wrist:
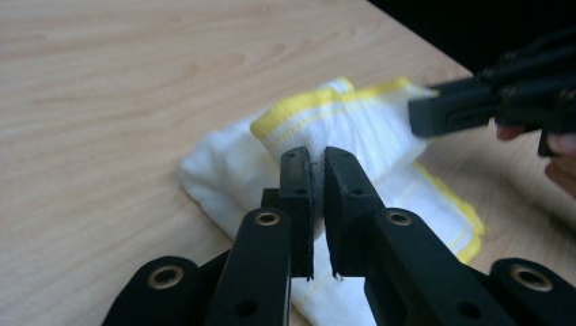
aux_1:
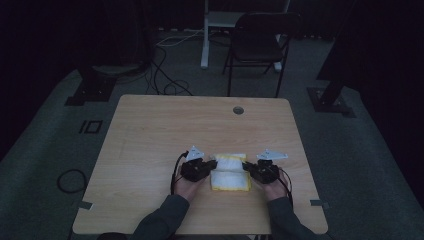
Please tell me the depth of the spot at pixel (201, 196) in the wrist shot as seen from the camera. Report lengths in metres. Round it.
0.14 m.
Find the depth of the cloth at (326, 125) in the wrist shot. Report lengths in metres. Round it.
Around 0.12 m.
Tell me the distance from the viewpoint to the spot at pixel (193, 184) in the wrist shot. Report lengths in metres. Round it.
That's 0.15 m.
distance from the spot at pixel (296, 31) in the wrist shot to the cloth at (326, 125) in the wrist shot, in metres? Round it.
Roughly 0.22 m in a straight line.
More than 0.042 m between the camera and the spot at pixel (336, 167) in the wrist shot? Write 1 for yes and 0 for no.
1
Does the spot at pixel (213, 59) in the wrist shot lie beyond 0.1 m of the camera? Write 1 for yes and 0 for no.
1
